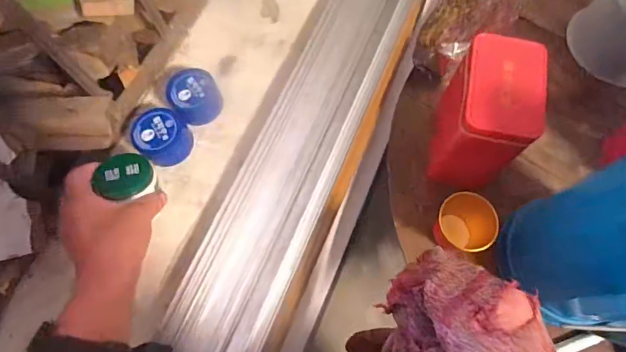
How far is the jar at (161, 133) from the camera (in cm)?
54.0
